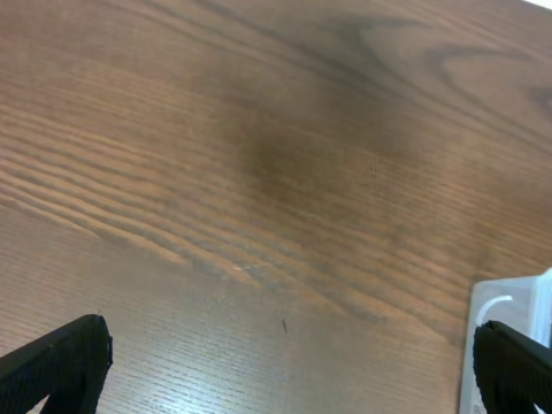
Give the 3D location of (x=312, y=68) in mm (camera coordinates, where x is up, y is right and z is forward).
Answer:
(126, 33, 339)

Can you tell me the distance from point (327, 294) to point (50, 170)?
0.25 meters

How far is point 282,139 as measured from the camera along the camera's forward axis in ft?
1.06

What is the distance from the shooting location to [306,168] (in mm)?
321

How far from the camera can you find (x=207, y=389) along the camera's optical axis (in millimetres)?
285

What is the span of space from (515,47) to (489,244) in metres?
0.20

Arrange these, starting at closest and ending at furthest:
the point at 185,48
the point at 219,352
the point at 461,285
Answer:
the point at 219,352
the point at 461,285
the point at 185,48

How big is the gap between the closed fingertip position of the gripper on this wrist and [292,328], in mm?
212

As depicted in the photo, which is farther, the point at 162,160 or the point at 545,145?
the point at 545,145

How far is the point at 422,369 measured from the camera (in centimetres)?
29.7

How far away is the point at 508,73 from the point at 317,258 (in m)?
0.26

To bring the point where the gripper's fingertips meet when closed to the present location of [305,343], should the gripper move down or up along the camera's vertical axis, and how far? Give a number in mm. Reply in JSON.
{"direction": "down", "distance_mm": 75}

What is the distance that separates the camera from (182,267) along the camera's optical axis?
30.1 centimetres

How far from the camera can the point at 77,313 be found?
0.29 meters

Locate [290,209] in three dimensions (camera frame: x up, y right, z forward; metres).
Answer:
(-0.002, 0.012, 0.314)

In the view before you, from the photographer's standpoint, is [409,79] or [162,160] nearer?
[162,160]

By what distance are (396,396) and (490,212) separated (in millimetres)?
178

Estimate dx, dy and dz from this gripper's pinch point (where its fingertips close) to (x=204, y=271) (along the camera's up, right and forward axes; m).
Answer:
(-0.018, -0.060, 0.206)

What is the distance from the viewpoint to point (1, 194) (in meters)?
0.30

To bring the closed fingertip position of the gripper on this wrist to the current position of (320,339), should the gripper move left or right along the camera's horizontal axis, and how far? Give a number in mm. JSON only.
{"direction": "right", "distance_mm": 32}

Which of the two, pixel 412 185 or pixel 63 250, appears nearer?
pixel 63 250

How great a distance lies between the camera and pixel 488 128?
33.8cm

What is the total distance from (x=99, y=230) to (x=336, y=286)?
0.20 m

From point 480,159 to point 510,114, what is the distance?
57 mm

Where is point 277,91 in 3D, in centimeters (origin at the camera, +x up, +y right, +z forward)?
(10.3, 0.2, 33.3)

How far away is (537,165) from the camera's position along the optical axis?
334 millimetres

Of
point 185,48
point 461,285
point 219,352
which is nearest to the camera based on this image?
point 219,352
